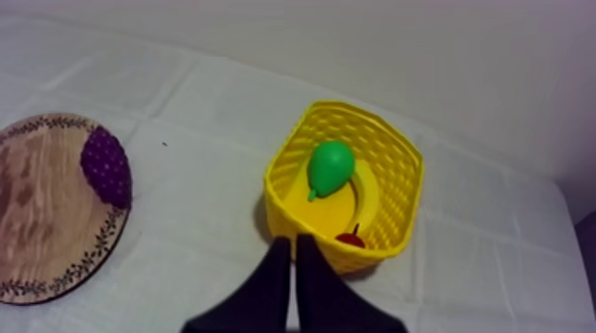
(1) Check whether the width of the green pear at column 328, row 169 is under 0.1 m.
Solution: yes
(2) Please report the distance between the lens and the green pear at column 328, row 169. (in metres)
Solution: 0.467 m
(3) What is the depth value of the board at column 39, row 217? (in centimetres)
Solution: 34.5 cm
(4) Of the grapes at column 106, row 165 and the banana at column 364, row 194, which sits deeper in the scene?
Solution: the banana
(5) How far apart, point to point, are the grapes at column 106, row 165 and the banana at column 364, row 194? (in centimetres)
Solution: 34.3 cm
